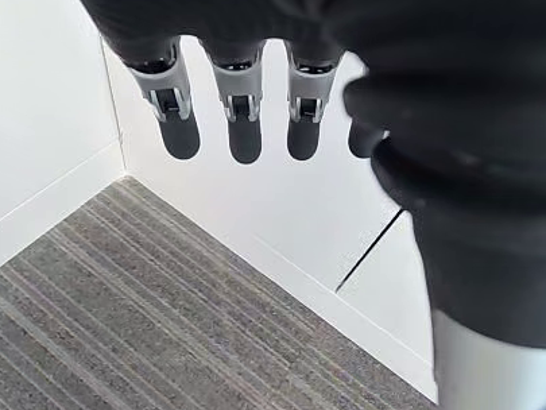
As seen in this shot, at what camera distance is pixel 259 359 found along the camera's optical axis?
68.5 centimetres

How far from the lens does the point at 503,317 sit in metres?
0.059

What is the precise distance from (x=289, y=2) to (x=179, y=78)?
7.3 cm

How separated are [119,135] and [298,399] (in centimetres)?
51.0

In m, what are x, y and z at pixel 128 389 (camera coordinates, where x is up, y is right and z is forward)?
(-0.271, -0.212, 0.652)

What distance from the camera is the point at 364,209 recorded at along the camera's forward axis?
41.8cm

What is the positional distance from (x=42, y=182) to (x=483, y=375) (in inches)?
26.27

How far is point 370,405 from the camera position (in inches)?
26.45

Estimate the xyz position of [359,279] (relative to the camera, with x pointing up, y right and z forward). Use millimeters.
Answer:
(-96, 113, 533)

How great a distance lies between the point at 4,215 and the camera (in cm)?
60.7

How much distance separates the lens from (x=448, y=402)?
0.254ft

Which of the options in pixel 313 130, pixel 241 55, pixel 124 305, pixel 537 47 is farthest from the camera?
pixel 124 305

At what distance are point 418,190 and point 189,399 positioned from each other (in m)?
0.677

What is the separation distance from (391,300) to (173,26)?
489 mm

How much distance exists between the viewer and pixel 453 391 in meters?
0.073

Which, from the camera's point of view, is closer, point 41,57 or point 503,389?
point 503,389

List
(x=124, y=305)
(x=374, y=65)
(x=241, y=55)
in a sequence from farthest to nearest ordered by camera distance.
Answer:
(x=124, y=305) → (x=241, y=55) → (x=374, y=65)

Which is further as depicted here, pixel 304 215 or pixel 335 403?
pixel 335 403

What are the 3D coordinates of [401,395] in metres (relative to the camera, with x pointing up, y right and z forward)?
(-0.311, 0.211, 0.682)

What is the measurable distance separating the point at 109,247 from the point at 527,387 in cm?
75.4

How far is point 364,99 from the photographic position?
7.2 cm

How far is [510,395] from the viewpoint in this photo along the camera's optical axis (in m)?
0.064

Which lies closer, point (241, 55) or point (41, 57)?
point (241, 55)
